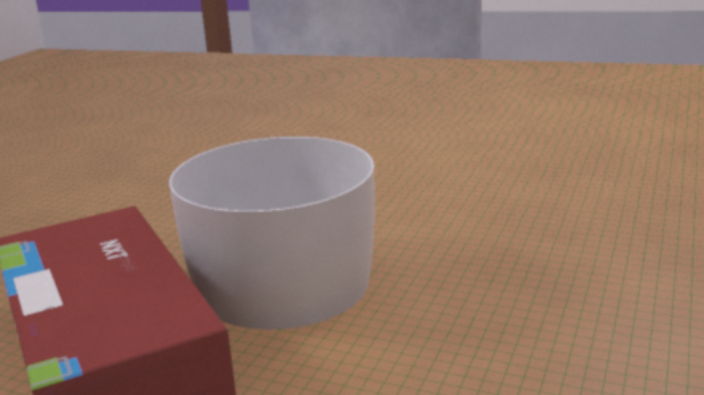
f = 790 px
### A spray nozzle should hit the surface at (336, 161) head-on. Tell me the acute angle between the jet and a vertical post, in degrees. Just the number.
89

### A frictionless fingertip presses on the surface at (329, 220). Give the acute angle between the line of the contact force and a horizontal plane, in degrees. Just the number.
1

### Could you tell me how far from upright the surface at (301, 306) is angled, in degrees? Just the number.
8

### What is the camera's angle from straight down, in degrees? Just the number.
67

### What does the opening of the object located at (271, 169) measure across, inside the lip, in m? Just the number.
0.107

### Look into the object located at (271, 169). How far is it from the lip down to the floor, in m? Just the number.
0.064

